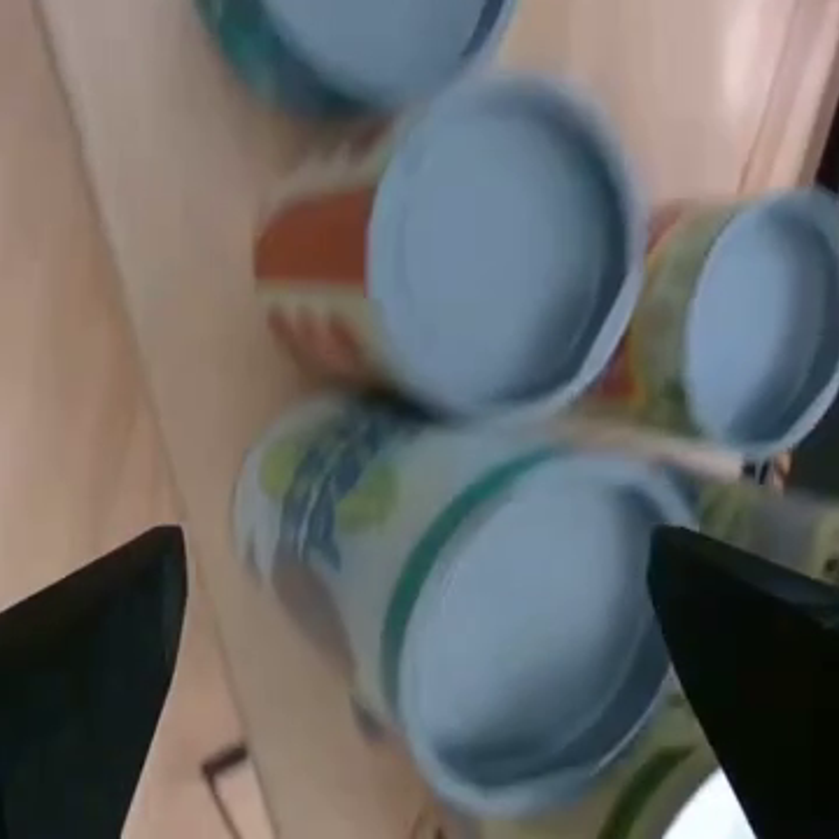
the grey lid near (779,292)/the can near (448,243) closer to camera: The can
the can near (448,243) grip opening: 7.9 cm
